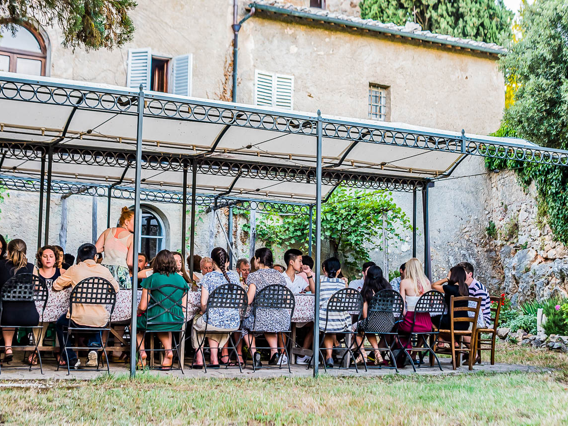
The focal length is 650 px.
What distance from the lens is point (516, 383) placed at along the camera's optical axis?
6.77 metres

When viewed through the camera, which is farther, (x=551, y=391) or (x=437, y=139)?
(x=437, y=139)

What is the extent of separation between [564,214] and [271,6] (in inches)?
339

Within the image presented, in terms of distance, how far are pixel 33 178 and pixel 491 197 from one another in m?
10.8

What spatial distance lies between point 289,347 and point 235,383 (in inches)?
70.3

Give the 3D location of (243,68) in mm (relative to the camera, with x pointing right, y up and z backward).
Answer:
(-1036, 3705, -16620)

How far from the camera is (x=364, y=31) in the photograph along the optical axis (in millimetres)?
17667

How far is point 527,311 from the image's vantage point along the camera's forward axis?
13.5 meters

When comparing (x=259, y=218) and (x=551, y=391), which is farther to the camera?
(x=259, y=218)

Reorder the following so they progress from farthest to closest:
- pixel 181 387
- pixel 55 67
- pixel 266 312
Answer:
pixel 55 67 → pixel 266 312 → pixel 181 387

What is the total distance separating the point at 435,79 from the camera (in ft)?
61.2

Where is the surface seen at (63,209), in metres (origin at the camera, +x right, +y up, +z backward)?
(-5.06, 0.07, -14.90)

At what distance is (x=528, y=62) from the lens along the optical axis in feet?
43.8

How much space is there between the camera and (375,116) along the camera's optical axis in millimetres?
18179

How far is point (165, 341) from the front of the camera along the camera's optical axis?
702cm

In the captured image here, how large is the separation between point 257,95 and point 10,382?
11.7 m

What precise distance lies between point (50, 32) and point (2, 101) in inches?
325

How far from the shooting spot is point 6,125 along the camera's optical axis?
320 inches

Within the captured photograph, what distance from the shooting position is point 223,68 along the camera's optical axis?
53.7 feet

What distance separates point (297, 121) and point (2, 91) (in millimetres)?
3476

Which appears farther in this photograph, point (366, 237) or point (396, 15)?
point (396, 15)

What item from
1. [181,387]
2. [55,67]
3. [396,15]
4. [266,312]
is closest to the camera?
[181,387]

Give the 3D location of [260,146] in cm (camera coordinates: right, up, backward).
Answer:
(-34, 95, -936)
